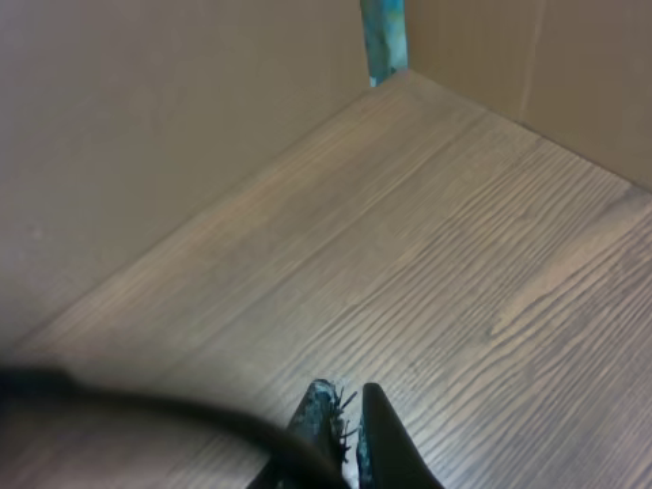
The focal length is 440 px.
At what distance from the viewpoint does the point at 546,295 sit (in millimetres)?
439

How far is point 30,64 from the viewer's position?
1.326ft

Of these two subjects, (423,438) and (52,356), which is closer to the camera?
(423,438)

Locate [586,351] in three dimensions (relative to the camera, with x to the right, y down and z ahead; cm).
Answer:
(24.8, 10.2, 40.1)

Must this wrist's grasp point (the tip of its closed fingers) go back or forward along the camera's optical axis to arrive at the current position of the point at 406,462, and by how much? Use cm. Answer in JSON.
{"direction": "back", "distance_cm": 3.4}

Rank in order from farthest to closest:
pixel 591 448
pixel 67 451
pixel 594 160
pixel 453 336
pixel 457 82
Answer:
pixel 457 82 → pixel 594 160 → pixel 67 451 → pixel 453 336 → pixel 591 448

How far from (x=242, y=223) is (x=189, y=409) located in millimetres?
235

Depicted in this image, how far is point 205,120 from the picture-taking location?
54.3cm

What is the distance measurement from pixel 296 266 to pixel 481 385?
243mm

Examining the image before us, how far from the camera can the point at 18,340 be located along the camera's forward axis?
55.1cm

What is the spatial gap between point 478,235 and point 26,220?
1.604ft

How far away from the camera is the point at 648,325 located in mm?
399

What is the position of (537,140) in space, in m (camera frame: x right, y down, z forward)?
(0.275, -0.135, 0.553)

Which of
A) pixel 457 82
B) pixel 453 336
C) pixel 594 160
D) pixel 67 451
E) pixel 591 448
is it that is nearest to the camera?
pixel 591 448

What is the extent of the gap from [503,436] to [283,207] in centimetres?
37.0

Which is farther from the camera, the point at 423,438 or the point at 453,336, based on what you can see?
the point at 453,336

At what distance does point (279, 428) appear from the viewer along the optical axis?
1.409 feet

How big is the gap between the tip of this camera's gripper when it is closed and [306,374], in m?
0.37

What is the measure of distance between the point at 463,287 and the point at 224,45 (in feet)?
1.24

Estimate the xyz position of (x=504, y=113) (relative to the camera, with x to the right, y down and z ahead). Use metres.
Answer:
(0.247, -0.181, 0.590)

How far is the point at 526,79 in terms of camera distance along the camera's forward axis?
528 mm

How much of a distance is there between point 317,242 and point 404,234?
0.348ft

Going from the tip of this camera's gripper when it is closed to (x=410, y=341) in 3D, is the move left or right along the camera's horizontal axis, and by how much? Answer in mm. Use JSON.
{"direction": "right", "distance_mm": 81}

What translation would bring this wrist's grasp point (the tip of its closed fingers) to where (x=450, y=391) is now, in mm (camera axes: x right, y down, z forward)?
(112, 105, 315)

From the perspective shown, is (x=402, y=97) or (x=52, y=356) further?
(x=402, y=97)

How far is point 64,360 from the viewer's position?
0.53 metres

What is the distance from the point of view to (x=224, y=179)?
0.61m
